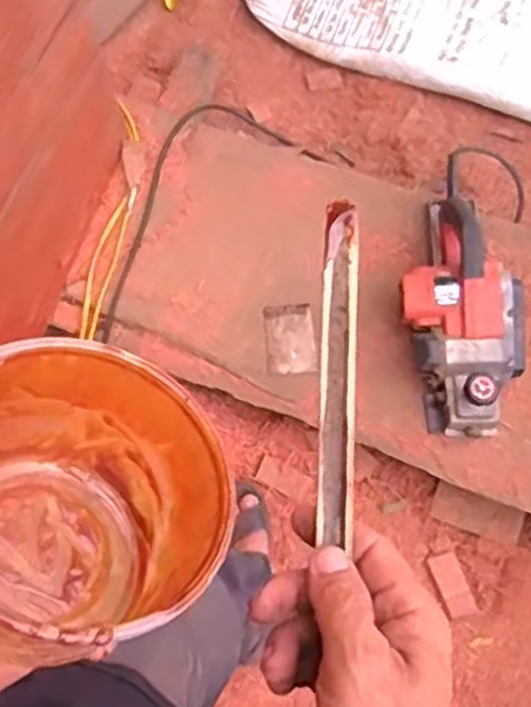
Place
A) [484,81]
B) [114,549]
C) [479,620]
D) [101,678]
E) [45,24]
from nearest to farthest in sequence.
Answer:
[114,549] → [101,678] → [45,24] → [479,620] → [484,81]

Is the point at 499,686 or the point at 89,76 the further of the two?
the point at 499,686

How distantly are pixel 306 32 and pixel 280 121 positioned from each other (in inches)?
6.84

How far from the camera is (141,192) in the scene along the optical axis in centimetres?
131.0

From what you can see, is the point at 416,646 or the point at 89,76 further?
the point at 89,76

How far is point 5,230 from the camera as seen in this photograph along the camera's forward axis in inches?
39.81

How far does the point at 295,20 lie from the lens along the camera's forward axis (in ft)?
4.758

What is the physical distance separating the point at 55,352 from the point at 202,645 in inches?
20.11

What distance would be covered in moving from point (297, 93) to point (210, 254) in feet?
1.372

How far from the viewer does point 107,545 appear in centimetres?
33.6

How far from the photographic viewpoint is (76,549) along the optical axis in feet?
1.082

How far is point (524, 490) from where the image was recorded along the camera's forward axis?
1161mm

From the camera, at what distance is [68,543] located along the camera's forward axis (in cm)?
33.0

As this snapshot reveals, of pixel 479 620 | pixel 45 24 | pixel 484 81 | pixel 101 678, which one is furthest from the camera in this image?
pixel 484 81

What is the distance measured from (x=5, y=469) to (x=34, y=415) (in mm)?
33

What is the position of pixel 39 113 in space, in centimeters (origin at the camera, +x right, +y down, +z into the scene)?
(-29.5, -31.4, 98.1)

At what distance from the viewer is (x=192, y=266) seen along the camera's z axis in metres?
1.293

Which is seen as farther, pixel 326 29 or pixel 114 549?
pixel 326 29

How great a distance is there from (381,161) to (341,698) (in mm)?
1251

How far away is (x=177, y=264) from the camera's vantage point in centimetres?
129.4

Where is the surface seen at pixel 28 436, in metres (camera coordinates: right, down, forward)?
(-0.104, 0.036, 0.334)

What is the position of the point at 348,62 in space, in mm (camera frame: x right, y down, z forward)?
(156, -549, 1443)

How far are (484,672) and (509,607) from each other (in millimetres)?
106
